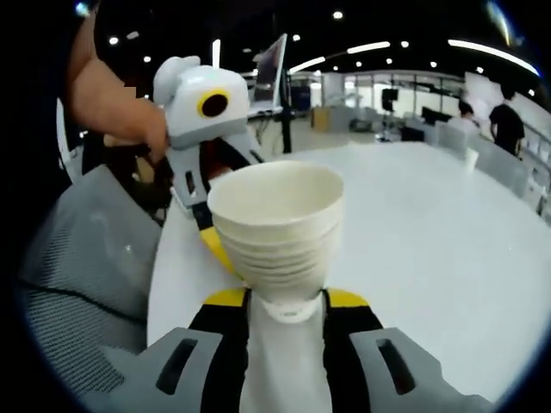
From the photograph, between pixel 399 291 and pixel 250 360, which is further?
pixel 399 291

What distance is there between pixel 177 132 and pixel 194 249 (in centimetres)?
16.4

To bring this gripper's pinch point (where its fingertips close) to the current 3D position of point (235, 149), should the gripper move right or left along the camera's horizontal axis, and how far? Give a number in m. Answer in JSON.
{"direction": "left", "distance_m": 0.058}

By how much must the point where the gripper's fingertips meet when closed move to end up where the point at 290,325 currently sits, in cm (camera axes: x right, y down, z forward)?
(-0.6, 4.8, 1.2)

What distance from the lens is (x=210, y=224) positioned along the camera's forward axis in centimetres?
16.1

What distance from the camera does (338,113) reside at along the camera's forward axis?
4.441 metres

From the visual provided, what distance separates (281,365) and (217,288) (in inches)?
4.17

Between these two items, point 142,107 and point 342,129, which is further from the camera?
point 342,129

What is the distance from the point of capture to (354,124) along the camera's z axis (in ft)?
15.224

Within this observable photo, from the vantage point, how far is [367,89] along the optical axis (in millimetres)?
4030

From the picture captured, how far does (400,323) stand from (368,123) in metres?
5.578

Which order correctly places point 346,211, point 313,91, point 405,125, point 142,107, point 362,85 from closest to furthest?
point 142,107 < point 346,211 < point 405,125 < point 362,85 < point 313,91

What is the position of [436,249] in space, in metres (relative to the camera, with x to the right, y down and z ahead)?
(0.216, 0.056, 0.187)

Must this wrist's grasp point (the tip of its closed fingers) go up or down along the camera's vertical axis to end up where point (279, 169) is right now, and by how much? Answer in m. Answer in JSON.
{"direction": "up", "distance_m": 0.081}

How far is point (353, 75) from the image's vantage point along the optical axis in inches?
156.73

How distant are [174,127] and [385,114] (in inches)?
219.29

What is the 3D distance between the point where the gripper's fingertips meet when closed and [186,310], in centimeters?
12.7

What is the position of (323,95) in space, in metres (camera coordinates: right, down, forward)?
(1.164, -3.426, 4.590)

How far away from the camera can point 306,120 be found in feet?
16.913

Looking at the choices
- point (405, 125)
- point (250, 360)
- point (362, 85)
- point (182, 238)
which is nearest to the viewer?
point (250, 360)

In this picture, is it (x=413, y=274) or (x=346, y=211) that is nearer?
(x=413, y=274)

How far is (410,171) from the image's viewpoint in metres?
0.421

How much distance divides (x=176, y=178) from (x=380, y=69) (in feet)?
19.728

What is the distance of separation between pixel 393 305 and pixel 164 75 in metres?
0.299

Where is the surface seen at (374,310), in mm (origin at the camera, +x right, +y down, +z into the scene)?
(87, 97, 141)

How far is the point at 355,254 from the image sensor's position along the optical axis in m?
0.206

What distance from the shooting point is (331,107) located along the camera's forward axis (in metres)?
4.401
